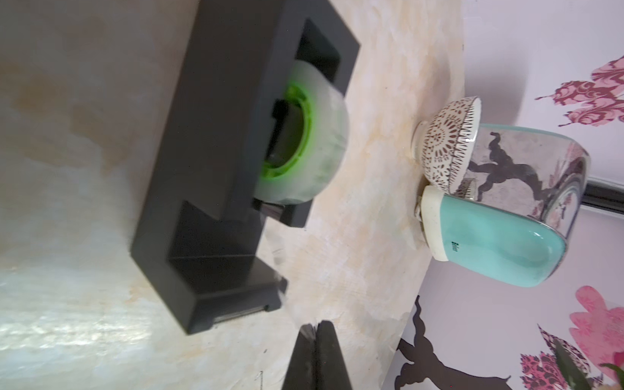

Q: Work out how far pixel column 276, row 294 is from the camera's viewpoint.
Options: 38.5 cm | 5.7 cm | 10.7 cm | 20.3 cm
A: 10.7 cm
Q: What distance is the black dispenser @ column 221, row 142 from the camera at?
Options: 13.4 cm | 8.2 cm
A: 8.2 cm
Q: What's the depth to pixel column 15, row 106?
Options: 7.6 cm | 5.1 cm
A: 7.6 cm
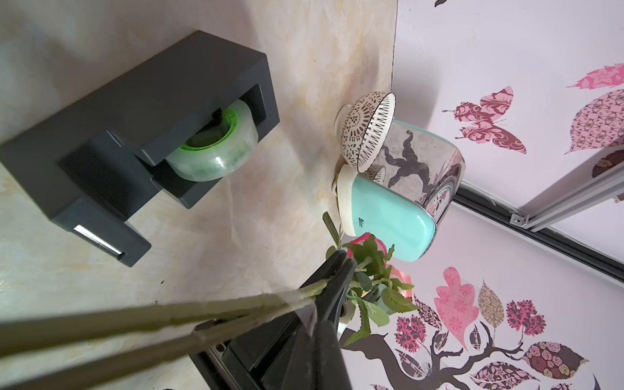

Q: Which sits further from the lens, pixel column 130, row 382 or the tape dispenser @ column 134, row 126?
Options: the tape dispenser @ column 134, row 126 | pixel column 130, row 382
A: pixel column 130, row 382
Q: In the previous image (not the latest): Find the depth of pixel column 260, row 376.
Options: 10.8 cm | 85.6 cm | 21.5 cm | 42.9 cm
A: 21.5 cm
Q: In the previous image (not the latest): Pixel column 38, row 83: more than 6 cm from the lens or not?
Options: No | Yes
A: Yes
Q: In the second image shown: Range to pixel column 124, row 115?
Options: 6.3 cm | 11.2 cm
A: 11.2 cm
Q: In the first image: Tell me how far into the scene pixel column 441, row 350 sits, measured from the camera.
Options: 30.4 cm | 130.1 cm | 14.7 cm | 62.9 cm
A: 62.9 cm
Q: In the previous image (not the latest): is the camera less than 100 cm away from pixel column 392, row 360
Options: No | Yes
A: Yes
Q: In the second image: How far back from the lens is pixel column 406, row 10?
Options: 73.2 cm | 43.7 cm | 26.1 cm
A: 43.7 cm
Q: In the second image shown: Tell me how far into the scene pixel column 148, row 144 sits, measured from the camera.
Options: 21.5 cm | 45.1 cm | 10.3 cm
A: 10.3 cm
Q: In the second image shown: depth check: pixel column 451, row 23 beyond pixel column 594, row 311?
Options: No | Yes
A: No
